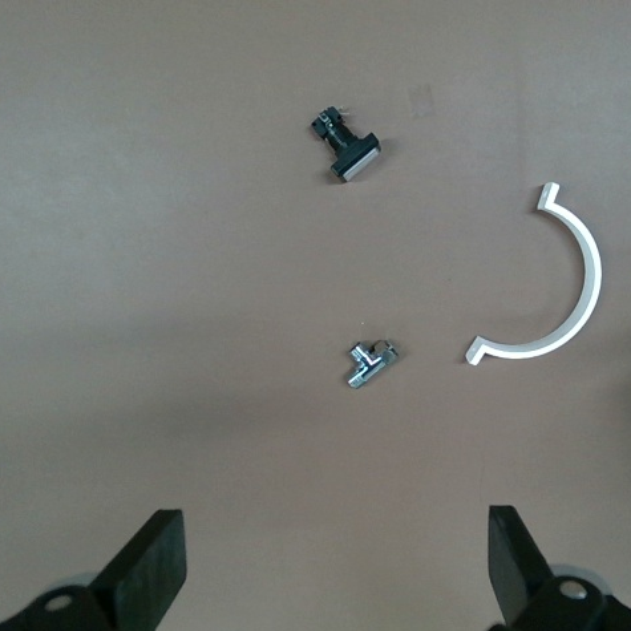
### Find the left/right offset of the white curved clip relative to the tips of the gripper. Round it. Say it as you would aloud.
right by twelve centimetres

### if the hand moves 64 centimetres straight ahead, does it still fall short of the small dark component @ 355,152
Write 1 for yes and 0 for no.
0

